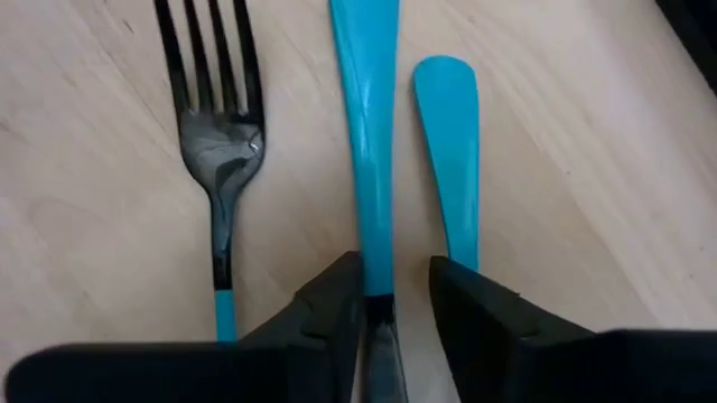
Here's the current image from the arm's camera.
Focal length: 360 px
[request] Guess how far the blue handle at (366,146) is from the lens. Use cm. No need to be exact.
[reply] 11 cm
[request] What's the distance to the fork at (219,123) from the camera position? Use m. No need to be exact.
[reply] 0.11 m
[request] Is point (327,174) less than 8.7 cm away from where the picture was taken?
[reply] no
